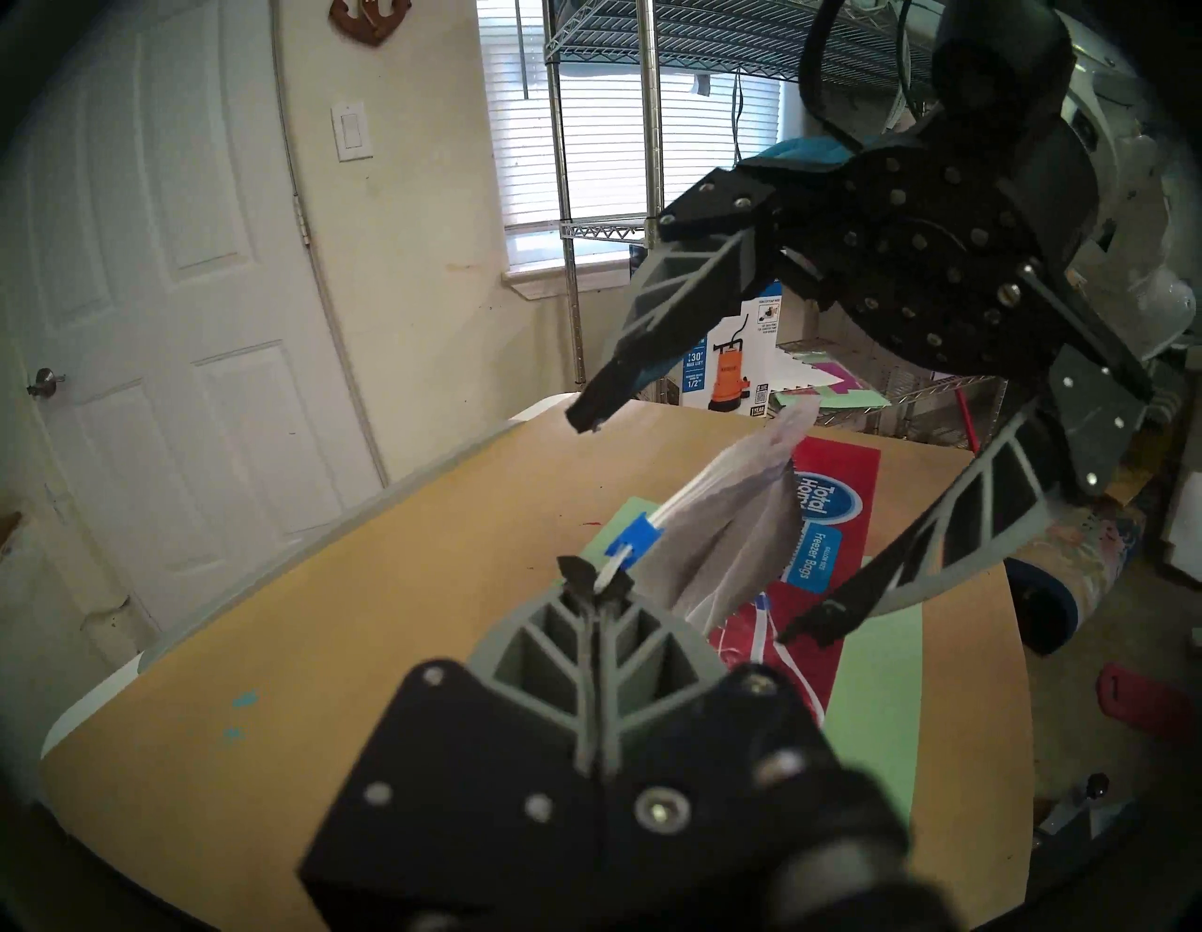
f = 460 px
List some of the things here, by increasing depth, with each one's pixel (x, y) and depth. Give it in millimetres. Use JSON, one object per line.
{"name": "green paper sheet", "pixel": [871, 723], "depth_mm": 193}
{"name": "red freezer bag box", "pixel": [836, 481], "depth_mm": 380}
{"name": "metal wire shelf", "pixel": [765, 38], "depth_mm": 725}
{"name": "white light switch", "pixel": [352, 139], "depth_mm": 804}
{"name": "blue and white pump box", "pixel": [728, 370], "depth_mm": 826}
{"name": "green paper sheet", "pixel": [829, 399], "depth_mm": 903}
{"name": "window blind", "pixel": [602, 104], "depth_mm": 1000}
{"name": "metal wire shelf", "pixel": [900, 382], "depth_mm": 1144}

